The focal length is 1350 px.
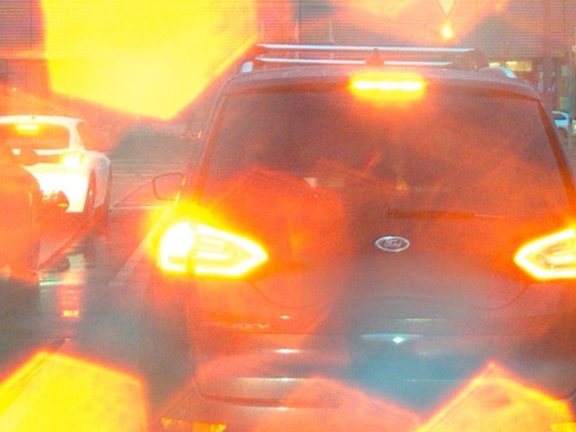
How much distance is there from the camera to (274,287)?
15.4ft

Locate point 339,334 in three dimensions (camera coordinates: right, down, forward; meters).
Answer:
(0.18, 0.39, 4.69)

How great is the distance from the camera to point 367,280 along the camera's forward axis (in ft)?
15.5

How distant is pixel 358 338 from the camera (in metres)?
4.69

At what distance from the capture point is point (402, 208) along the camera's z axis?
4.71 m

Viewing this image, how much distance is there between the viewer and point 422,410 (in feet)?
15.3

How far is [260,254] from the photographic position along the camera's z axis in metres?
4.76

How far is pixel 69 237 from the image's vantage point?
18.0 m

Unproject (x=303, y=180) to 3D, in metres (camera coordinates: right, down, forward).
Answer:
(0.05, -0.12, 4.68)

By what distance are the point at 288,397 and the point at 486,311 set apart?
742 millimetres

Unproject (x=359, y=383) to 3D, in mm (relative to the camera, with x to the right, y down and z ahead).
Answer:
(249, 545, 4670)

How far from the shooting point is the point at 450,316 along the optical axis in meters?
4.68

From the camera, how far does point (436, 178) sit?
4.72 m

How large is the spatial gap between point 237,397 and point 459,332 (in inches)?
31.3

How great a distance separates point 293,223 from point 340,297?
0.31 m

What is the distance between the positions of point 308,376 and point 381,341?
0.28m

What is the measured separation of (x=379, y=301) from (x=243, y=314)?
47 centimetres

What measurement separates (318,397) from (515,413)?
2.24 ft
